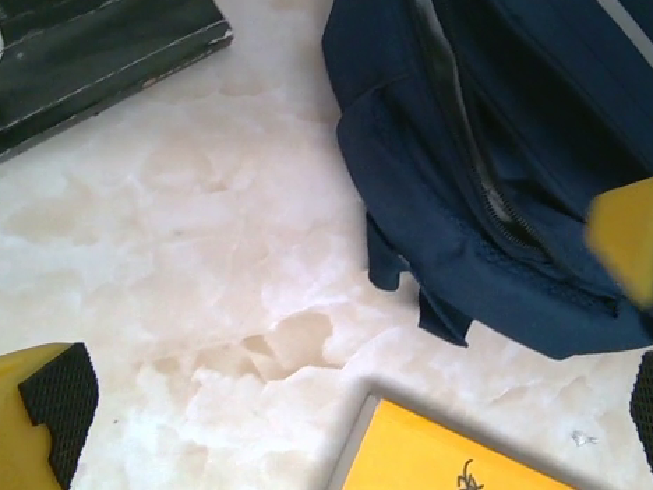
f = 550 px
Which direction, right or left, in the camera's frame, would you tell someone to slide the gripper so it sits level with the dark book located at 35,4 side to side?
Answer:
Left.
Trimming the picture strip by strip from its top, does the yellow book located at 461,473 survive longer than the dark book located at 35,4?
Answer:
Yes.
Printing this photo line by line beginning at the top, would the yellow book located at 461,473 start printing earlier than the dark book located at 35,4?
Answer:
No.
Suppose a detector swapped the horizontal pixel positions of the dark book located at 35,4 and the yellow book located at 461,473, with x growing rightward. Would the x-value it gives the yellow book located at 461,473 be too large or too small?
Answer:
Too small.
